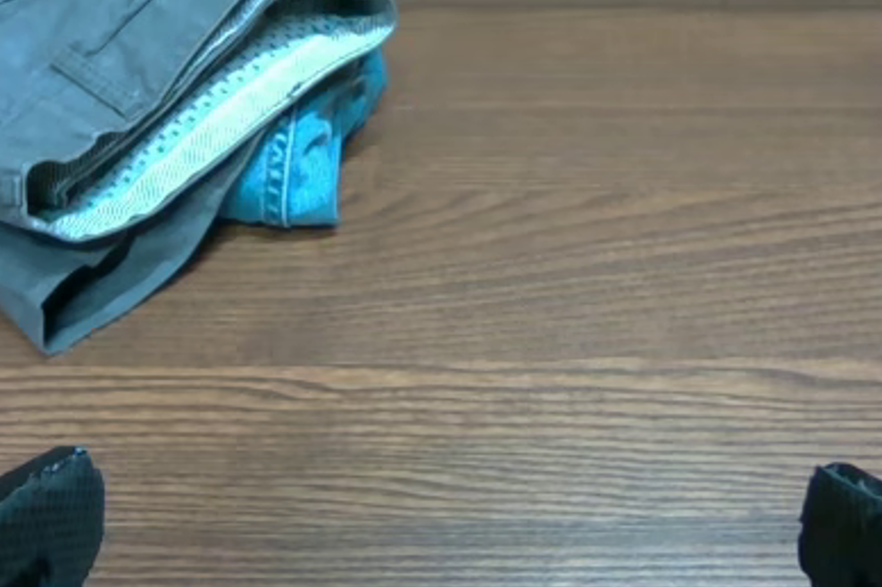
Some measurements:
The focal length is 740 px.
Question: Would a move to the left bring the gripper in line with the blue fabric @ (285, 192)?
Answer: yes

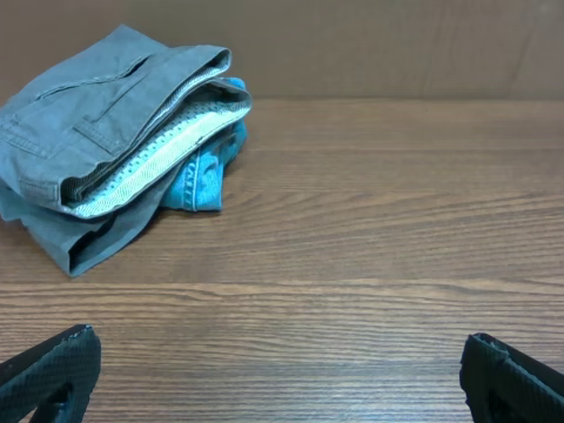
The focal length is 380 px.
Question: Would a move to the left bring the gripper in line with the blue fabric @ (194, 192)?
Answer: yes

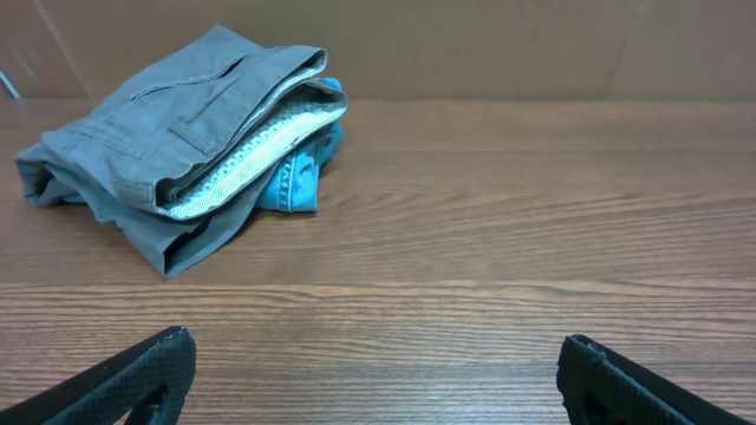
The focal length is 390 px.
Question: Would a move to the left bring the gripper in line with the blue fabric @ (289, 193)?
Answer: yes

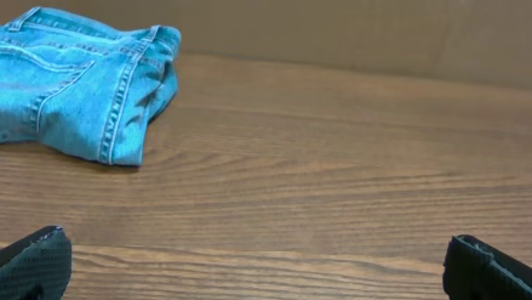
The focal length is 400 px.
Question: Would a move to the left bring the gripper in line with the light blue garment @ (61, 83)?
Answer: yes

